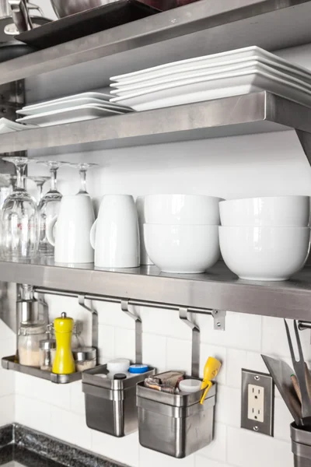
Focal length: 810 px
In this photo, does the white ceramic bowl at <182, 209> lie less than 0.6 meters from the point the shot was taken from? No.
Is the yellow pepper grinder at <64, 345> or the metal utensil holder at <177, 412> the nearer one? The metal utensil holder.
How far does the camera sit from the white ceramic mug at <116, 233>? 1.40 meters.
